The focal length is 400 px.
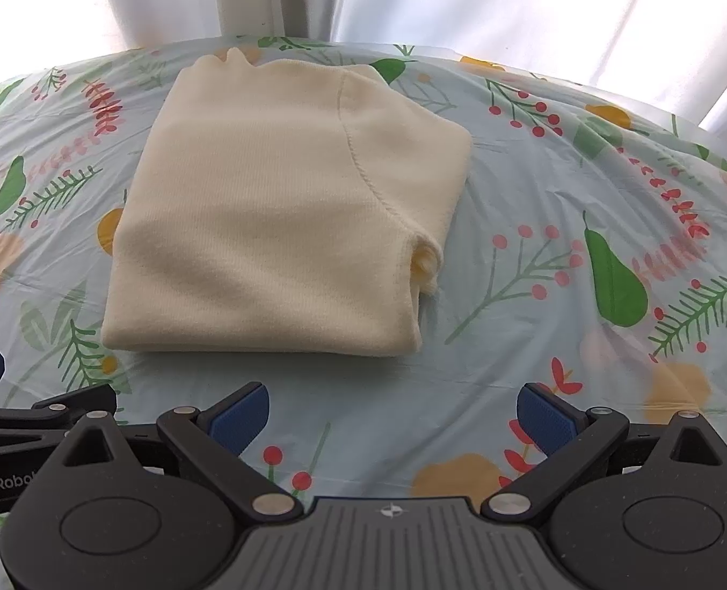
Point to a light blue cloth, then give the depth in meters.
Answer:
(575, 359), 0.239 meters

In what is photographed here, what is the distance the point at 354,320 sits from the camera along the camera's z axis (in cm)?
21.3

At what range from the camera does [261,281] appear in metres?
0.216

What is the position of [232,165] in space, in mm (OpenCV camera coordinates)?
(-86, -84, 243)

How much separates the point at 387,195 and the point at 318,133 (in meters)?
0.073

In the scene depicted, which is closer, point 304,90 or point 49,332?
point 49,332

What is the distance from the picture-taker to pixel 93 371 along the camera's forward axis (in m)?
0.230

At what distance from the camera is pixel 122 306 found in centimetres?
21.6

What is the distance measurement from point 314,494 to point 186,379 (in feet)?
0.346

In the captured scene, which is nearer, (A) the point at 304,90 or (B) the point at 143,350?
(B) the point at 143,350

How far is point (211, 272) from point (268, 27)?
37.1cm

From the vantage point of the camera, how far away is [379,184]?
0.241 meters

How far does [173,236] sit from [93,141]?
235 millimetres

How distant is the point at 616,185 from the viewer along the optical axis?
30.8cm

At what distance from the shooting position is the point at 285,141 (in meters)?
0.255

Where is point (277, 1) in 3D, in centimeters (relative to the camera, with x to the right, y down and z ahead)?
(-10.9, -34.6, 37.5)

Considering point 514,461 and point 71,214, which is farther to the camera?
point 71,214

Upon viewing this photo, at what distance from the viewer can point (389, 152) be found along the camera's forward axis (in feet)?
0.841
